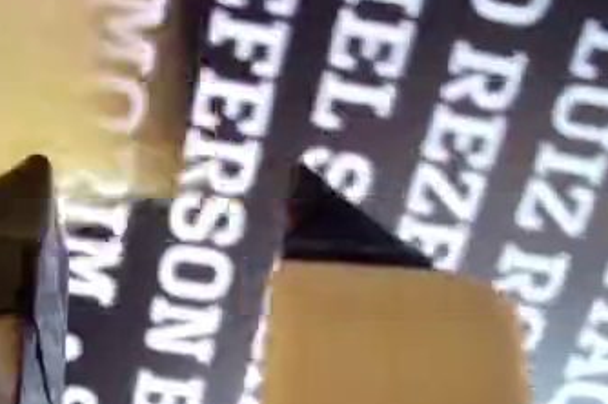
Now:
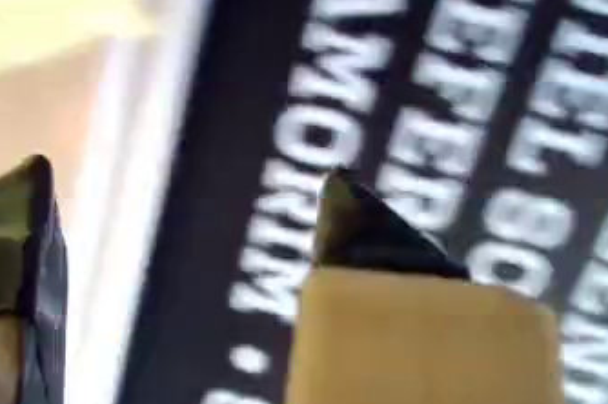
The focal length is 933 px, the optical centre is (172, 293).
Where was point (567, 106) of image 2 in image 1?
[365, 57]
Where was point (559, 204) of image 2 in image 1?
[366, 159]
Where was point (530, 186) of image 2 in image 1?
[336, 142]
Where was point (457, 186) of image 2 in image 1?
[263, 147]
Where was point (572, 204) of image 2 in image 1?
[379, 158]
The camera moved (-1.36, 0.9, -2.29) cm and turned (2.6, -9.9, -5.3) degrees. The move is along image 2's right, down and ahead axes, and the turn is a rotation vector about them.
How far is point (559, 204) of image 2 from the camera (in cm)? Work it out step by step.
In image 1: (366, 159)
Lens distortion: small
Corrected for the turn = (366, 159) rotated by (-2.6, 9.9, 5.3) degrees = (551, 223)
Shift in y = 223 - 204 = 19 px
Pixels from centre = 223 - 293 = -70 px
Depth = (focal length * move down - pixels from centre * move ahead) / shift = (933 * 0.9 - (-70) * (-2.29)) / 19 = (839.7 - 160.3) / 19 = 679.4 / 19 = 35.8 cm
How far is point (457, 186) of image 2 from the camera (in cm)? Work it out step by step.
In image 1: (263, 147)
Lens distortion: small
Corrected for the turn = (263, 147) rotated by (-2.6, 9.9, 5.3) degrees = (441, 203)
Shift in y = 203 - 186 = 17 px
Pixels from centre = 203 - 293 = -90 px
Depth = (focal length * move down - pixels from centre * move ahead) / shift = (933 * 0.9 - (-90) * (-2.29)) / 17 = (839.7 - 206.1) / 17 = 633.6 / 17 = 37.3 cm
